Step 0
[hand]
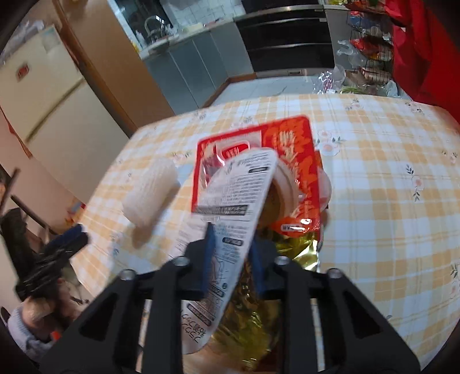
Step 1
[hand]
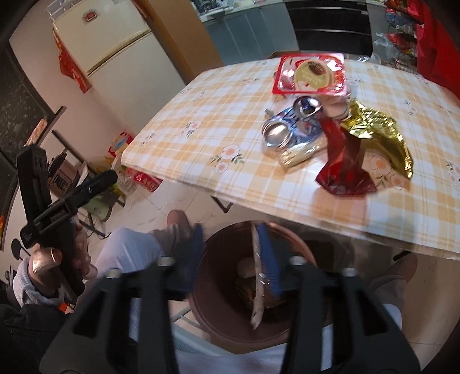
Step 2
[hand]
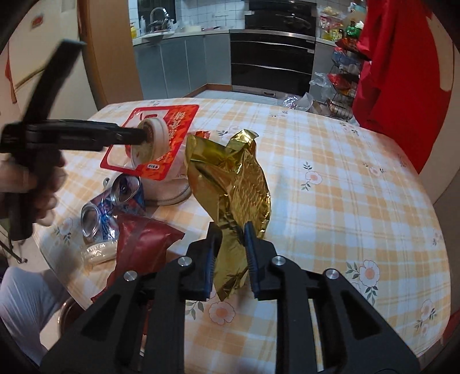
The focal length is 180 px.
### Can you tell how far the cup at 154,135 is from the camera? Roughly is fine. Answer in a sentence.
From where the picture was taken, the cup at 154,135 is about 206 mm away.

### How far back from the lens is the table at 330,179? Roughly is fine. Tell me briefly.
The table at 330,179 is at a depth of 269 mm.

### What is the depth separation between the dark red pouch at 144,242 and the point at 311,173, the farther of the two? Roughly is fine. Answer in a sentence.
Relative to the dark red pouch at 144,242, the point at 311,173 is further back by 128 mm.

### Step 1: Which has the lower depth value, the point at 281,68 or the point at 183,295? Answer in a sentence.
From the camera's viewpoint, the closer of the point at 281,68 and the point at 183,295 is the point at 183,295.

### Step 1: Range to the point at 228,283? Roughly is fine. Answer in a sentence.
The point at 228,283 lies at roughly 441 mm from the camera.

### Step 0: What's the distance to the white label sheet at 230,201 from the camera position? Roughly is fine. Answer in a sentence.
The white label sheet at 230,201 sits 137 mm from the camera.

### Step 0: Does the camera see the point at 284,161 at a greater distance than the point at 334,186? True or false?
False.

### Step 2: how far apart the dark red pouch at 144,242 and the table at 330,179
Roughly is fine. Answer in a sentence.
The distance separating the dark red pouch at 144,242 and the table at 330,179 is roughly 290 mm.

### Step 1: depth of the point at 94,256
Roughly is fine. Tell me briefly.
The point at 94,256 is at a depth of 1070 mm.

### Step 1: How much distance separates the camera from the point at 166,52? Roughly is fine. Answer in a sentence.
The range from the camera to the point at 166,52 is 856 mm.

